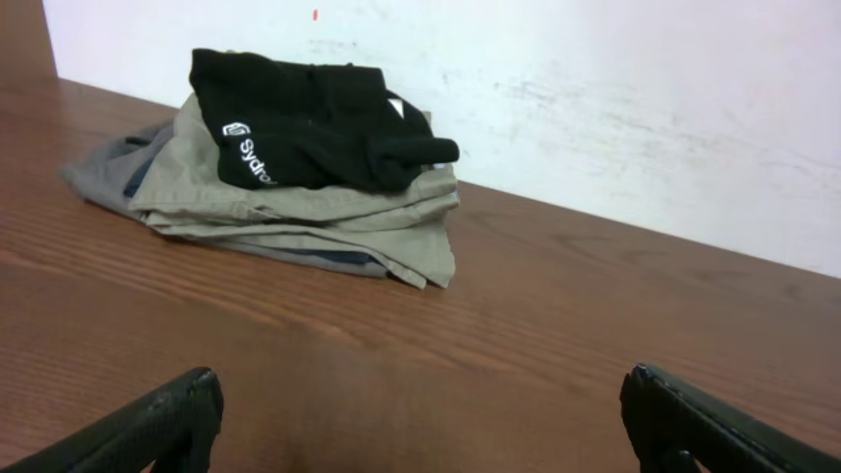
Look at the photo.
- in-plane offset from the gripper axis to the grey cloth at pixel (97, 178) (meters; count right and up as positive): [-0.285, -0.043]
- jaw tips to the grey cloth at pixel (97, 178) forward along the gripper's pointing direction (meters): 0.283
